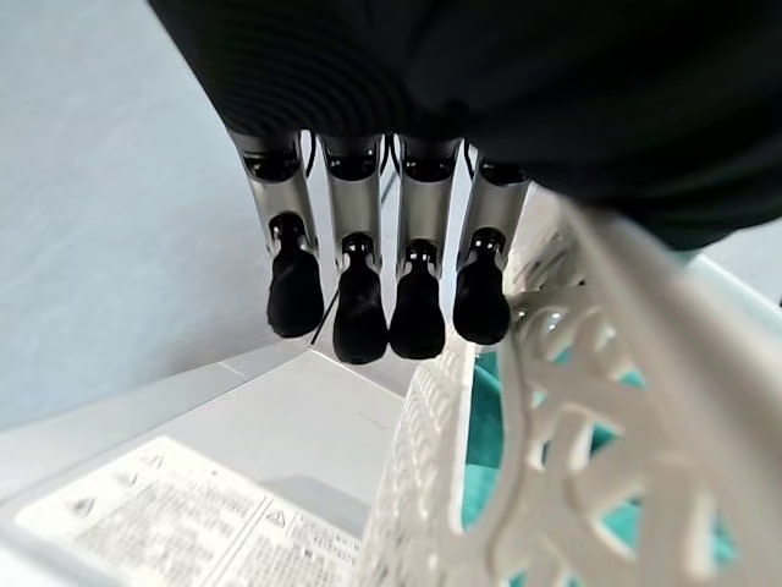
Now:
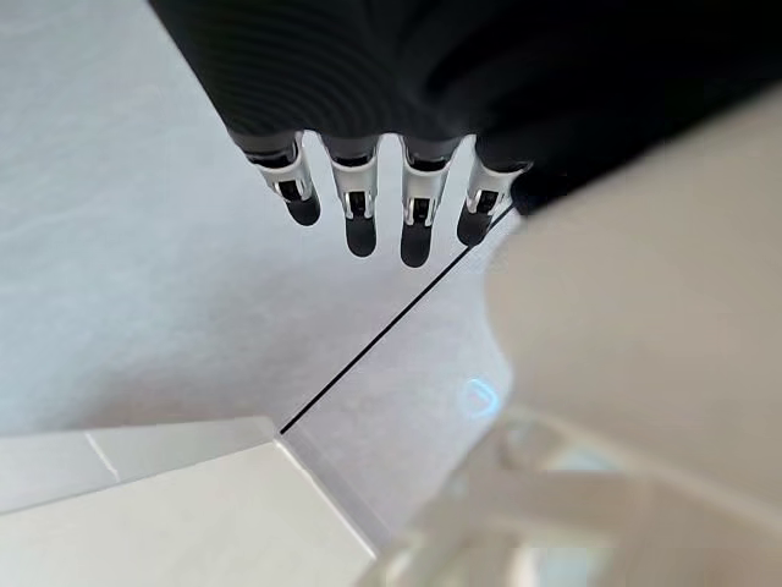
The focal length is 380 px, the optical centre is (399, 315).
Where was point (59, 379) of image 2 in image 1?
[135, 361]
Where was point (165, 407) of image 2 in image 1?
[223, 356]
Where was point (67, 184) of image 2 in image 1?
[52, 203]
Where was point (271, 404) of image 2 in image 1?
hidden
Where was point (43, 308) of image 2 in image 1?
[92, 314]
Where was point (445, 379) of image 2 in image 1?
hidden
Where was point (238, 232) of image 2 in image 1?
[215, 197]
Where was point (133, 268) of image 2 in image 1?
[145, 258]
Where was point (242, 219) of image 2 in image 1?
[212, 184]
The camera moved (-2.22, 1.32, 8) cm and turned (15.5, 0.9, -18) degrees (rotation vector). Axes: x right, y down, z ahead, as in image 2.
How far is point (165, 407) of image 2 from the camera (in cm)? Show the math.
In image 1: (223, 356)
Lens distortion: small
With the camera's turn undone = (223, 356) rotated by (-15.5, -0.9, 18) degrees = (186, 402)
Disparity in x = 186 − 165 = 21 px
Pixels from centre = 186 − 399 = -213 px
Depth = (focal length × move right − pixels from centre × move ahead) ÷ disparity = (380 × (-2.22) − (-213) × 8) ÷ 21 = (-843.6 − (-1704)) ÷ 21 = 860.4 ÷ 21 = 41.0 cm
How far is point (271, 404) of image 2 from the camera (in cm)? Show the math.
In image 1: hidden, so can't triangulate
Depth by eye ≈ 40.5 cm
